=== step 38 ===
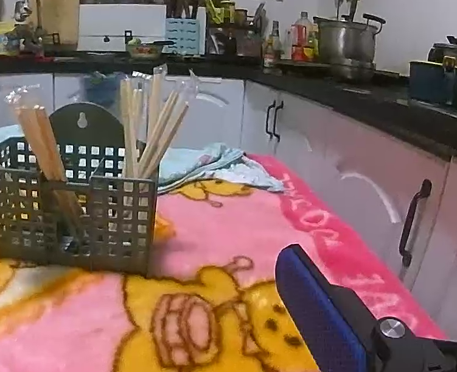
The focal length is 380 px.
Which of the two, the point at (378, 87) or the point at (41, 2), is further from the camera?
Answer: The point at (41, 2).
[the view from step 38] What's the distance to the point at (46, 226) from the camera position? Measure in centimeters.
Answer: About 33.7 cm.
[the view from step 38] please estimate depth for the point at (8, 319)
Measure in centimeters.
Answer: About 26.3 cm.
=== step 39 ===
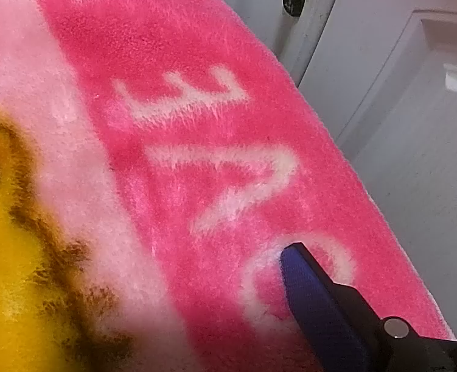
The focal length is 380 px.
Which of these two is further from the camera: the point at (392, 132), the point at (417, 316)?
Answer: The point at (392, 132).
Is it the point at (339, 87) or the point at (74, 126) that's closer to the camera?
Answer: The point at (74, 126).
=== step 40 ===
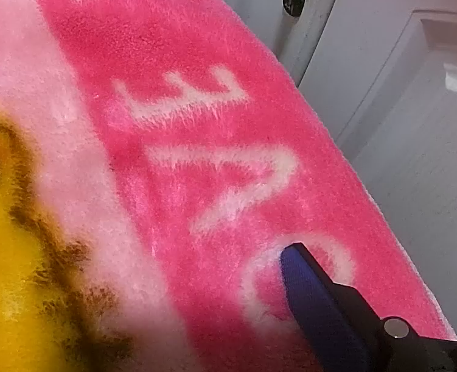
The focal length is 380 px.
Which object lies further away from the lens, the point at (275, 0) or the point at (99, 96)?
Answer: The point at (275, 0).
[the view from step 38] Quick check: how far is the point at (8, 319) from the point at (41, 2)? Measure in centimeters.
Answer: About 201.3 cm.
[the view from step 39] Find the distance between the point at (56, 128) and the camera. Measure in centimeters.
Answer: About 11.7 cm.
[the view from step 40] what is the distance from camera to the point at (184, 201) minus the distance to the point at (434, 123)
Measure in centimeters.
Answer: About -7.2 cm.
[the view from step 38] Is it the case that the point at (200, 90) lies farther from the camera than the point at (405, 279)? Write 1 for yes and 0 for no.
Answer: 1
